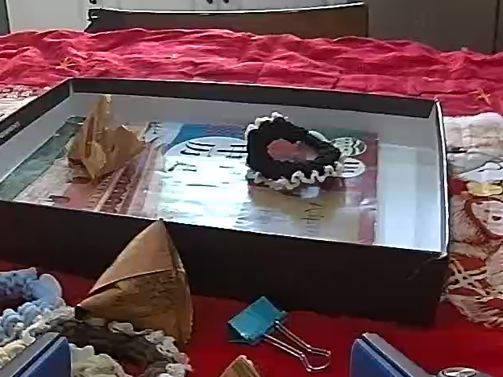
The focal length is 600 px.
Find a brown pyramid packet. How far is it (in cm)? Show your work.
Position in the image: (100, 150)
Edge pixels: (83, 122), (119, 168)
Size in pixels = √((119 - 83)² + (168 - 122)²) = 58 px
True size ≈ 4.2 cm
Depth = focal length × true size / size in pixels = 600 × 4.2 / 58 = 43.4 cm
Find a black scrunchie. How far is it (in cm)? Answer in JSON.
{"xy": [289, 154], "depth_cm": 41.6}
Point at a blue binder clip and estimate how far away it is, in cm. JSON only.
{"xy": [265, 323], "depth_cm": 28.0}
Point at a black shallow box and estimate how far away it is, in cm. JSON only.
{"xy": [184, 254], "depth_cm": 30.0}
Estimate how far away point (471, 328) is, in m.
0.27
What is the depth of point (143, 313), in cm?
27.2
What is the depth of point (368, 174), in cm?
40.4
